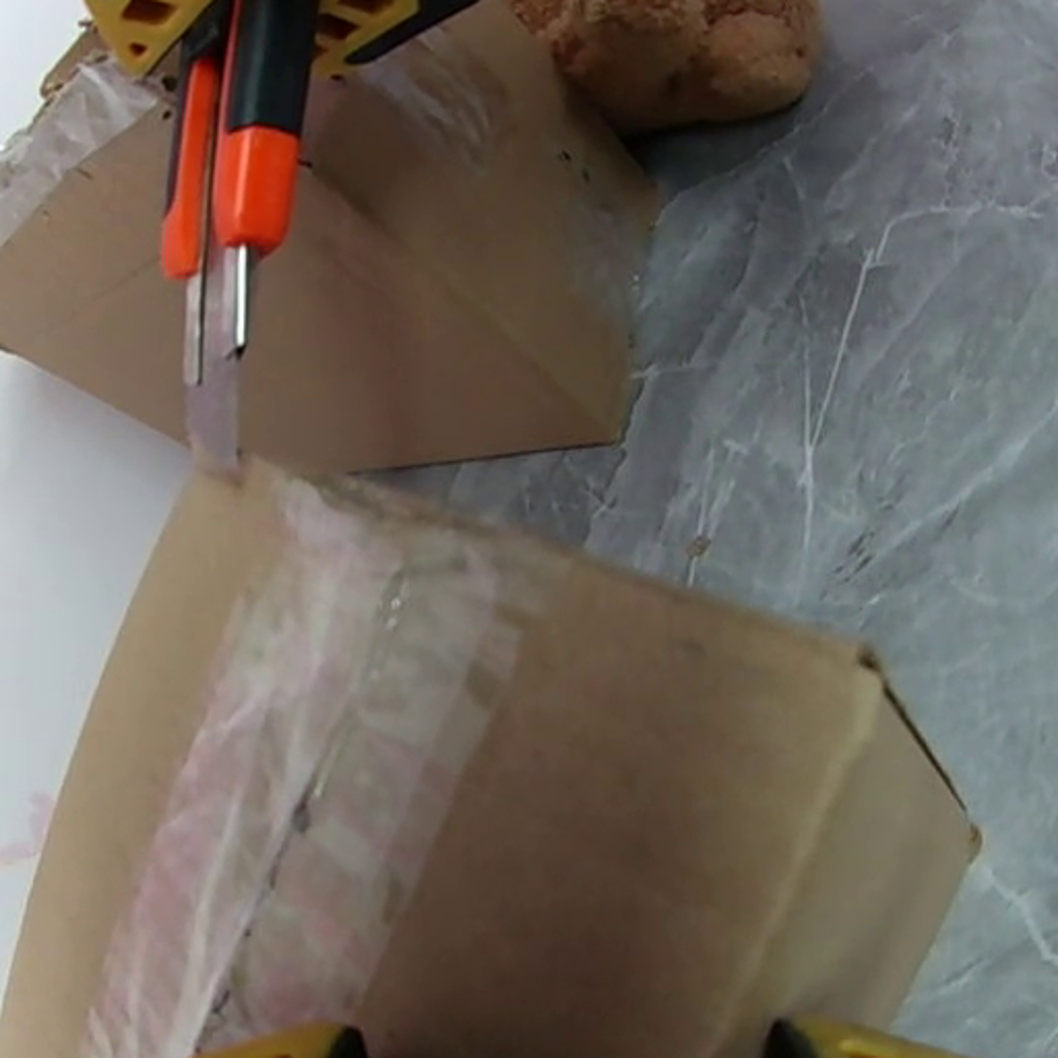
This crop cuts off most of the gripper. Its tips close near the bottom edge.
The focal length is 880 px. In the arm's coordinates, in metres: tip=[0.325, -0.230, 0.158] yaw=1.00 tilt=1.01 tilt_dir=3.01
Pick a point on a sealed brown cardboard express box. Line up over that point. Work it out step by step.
Sealed brown cardboard express box: at (598, 811)
Spot straight below the gripper: (596, 1055)
Gap right in the picture ≈ 0.007 m
Gap up in the picture ≈ 0.027 m
Picture right, in the arm's axes = (cos(yaw), sin(yaw)) = (cos(1.00), sin(1.00)) = (0.540, 0.841)
Picture up, in the arm's axes = (-sin(yaw), cos(yaw)) = (-0.841, 0.540)
Move = gap right × picture right + gap up × picture up = 0.007 × (0.540, 0.841) + 0.027 × (-0.841, 0.540) = (-0.019, 0.020) m
Target = tip + move = (0.325, -0.230) + (-0.019, 0.020) = (0.306, -0.210) m
Distance to move = √((-0.019)² + 0.020²) = 0.028 m
Lined up before the move (within 0.02 m)? 0.028 ≥ 0.02, so no
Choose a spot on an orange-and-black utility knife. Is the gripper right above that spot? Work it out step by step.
Orange-and-black utility knife: at (242, 189)
Spot straight below the gripper: (596, 1055)
Gap right in the picture ≈ -0.036 m
Gap up in the picture ≈ 0.119 m
Picture right, in the arm's axes = (cos(yaw), sin(yaw)) = (cos(1.00), sin(1.00)) = (0.540, 0.841)
Picture up, in the arm's axes = (-sin(yaw), cos(yaw)) = (-0.841, 0.540)
Move = gap right × picture right + gap up × picture up = -0.036 × (0.540, 0.841) + 0.119 × (-0.841, 0.540) = (-0.120, 0.034) m
Target = tip + move = (0.325, -0.230) + (-0.120, 0.034) = (0.205, -0.196) m
Distance to move = √((-0.120)² + 0.034²) = 0.125 m
Lined up (within 0.02 m)? 0.125 ≥ 0.02, so no
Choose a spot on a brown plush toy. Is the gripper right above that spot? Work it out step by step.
Brown plush toy: at (676, 46)
Spot straight below the gripper: (596, 1055)
Gap right in the picture ≈ -0.004 m
Gap up in the picture ≈ 0.305 m
Picture right, in the arm's axes = (cos(yaw), sin(yaw)) = (cos(1.00), sin(1.00)) = (0.540, 0.841)
Picture up, in the arm's axes = (-sin(yaw), cos(yaw)) = (-0.841, 0.540)
Move = gap right × picture right + gap up × picture up = -0.004 × (0.540, 0.841) + 0.305 × (-0.841, 0.540) = (-0.259, 0.161) m
Target = tip + move = (0.325, -0.230) + (-0.259, 0.161) = (0.066, -0.069) m
Distance to move = √((-0.259)² + 0.161²) = 0.305 m
Lined up (within 0.02 m)? 0.305 ≥ 0.02, so no
